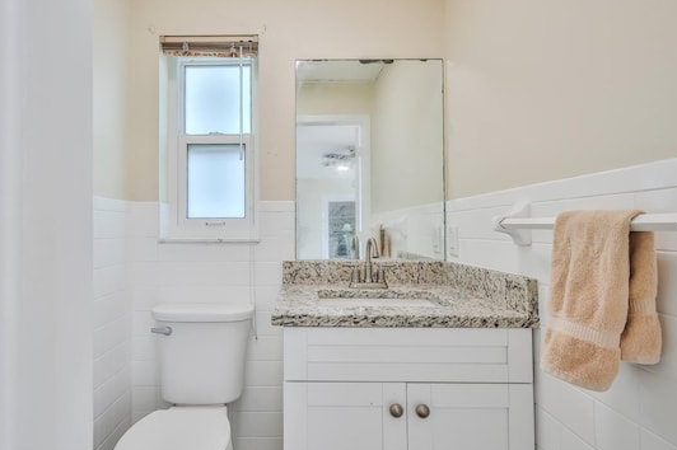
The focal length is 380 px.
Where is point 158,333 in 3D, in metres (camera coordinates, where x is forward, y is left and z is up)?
(1.51, 0.73, -0.44)

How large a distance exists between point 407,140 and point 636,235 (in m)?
1.16

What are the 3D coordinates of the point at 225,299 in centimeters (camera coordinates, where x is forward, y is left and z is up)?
(170, 51, -34)

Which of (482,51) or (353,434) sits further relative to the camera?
(482,51)

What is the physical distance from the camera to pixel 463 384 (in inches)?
44.3

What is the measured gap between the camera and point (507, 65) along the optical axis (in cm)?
123

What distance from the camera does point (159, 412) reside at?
1410 millimetres

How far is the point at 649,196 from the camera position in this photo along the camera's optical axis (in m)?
0.76

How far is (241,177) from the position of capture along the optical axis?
1.78m

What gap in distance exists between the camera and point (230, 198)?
1.79 meters

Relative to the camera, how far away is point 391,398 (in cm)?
111

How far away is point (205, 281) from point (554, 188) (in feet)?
4.56

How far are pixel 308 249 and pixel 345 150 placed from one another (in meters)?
0.49

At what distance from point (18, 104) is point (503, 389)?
4.10ft

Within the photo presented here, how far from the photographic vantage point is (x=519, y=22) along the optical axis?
1.16m

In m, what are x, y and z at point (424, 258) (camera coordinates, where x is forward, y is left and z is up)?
(1.76, -0.39, -0.15)

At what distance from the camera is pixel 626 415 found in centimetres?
82

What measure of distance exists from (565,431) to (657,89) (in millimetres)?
824

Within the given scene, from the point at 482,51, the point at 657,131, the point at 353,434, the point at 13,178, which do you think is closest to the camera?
the point at 13,178

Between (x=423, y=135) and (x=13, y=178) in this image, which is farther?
(x=423, y=135)

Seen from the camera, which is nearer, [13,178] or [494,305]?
[13,178]

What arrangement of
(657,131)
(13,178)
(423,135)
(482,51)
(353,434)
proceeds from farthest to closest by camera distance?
(423,135) > (482,51) > (353,434) > (657,131) > (13,178)

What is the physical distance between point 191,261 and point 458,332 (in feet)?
3.87
